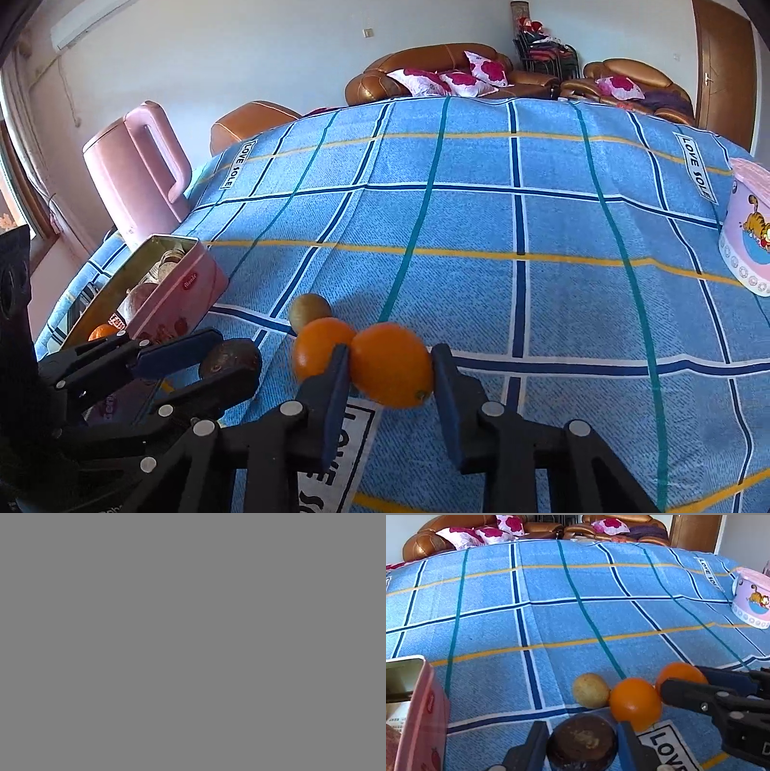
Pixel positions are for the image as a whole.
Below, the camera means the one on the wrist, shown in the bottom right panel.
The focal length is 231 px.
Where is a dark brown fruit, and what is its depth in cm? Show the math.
Pixel: (582, 747)
Edge pixels: (552, 731), (614, 759)
Span in the image = √((614 - 552)² + (759 - 731)²) = 68 px
Physical span ≈ 3.5 cm
Distance = focal length · physical span / span in the image = 231 · 3.5 / 68 = 11.9 cm
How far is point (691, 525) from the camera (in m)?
3.148
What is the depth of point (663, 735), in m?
0.160
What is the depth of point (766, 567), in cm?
152.0
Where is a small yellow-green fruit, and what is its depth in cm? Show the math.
Pixel: (590, 690)
Edge pixels: (571, 690), (610, 690)
Span in the image = 610 - 571 = 39 px
Physical span ≈ 2.8 cm
Distance = focal length · physical span / span in the image = 231 · 2.8 / 39 = 16.6 cm
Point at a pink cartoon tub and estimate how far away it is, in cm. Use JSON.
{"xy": [757, 598], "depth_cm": 29.0}
